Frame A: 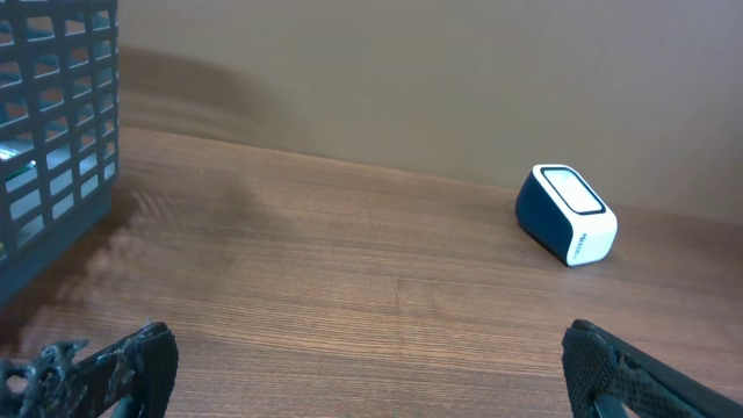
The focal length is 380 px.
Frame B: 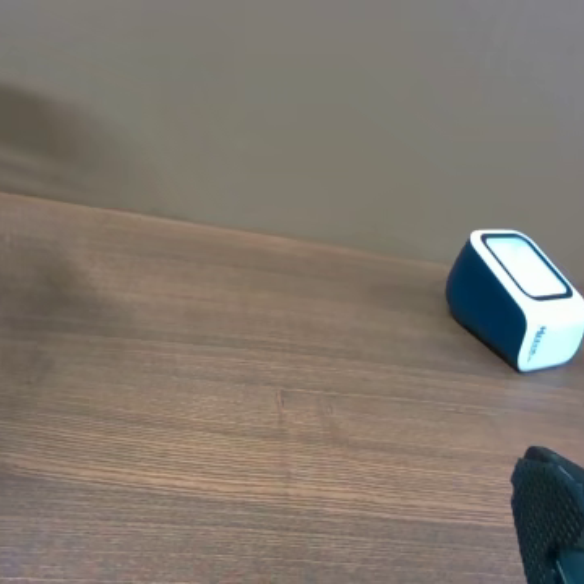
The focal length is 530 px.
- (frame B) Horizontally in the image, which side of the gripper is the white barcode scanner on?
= right
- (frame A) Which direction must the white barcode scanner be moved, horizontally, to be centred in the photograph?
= left
